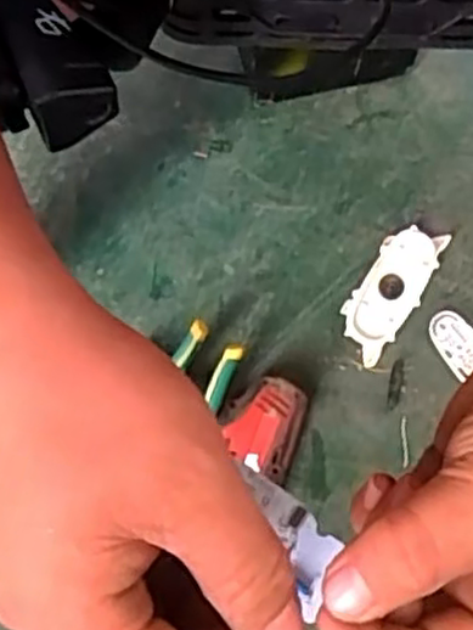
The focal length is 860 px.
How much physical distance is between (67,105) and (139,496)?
14.7cm

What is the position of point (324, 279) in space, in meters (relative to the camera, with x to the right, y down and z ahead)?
(0.088, -0.036, 0.851)

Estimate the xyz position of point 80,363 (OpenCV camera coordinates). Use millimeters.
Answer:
(-42, 13, 241)

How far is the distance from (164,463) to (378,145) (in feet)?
2.327

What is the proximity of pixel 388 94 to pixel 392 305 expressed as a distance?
0.238m

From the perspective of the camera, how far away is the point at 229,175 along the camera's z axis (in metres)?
0.892

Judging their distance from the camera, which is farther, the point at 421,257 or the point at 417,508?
the point at 421,257

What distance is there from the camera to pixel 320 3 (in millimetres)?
638

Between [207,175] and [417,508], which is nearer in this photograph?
[417,508]

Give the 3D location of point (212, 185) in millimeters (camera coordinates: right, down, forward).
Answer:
(-25, -135, 890)

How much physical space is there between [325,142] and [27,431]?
0.706 meters

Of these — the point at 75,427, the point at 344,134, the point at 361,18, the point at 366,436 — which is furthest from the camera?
the point at 344,134

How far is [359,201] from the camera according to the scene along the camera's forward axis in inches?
34.23

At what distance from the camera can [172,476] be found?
23.1cm

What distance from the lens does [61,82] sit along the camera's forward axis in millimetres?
296

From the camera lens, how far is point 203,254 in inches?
34.17

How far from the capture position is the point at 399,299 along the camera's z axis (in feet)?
2.730

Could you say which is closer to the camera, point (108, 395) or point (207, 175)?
point (108, 395)

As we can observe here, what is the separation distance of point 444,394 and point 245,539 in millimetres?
611

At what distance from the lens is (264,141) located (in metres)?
0.900

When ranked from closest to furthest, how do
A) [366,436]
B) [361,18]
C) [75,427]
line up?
[75,427]
[361,18]
[366,436]

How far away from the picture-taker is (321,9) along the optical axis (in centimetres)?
64.3

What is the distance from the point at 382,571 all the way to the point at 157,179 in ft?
2.291
